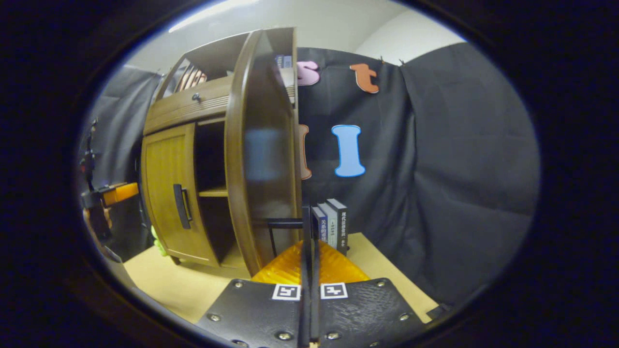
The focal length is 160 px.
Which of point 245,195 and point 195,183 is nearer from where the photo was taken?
point 245,195

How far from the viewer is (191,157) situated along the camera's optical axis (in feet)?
1.100

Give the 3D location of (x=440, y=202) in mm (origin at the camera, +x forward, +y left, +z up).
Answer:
(608, -705, -153)

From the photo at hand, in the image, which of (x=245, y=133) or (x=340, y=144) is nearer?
(x=245, y=133)

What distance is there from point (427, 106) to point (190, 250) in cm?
140.4

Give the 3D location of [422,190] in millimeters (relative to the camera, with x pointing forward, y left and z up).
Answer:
(734, -656, -85)

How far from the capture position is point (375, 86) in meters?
0.778

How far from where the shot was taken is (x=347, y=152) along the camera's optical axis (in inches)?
31.92

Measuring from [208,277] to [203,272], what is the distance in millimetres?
48

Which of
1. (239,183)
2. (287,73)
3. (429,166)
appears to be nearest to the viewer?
(239,183)

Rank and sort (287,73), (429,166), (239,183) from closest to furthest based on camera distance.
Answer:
1. (239,183)
2. (287,73)
3. (429,166)

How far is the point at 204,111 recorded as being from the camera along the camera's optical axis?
0.318 metres

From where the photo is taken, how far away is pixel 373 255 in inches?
22.99

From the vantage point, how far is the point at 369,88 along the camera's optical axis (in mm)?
778

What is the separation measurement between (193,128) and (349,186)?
0.776 metres

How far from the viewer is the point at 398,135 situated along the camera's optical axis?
2.529 feet

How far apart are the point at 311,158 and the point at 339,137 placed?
199mm

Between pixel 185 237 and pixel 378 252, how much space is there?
0.797 metres

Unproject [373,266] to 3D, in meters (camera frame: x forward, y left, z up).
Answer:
(0.496, -0.257, -0.410)

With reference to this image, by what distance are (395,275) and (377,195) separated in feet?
1.740

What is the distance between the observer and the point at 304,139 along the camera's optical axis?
0.784 meters

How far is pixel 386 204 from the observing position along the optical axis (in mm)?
844

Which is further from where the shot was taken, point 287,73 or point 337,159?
point 337,159
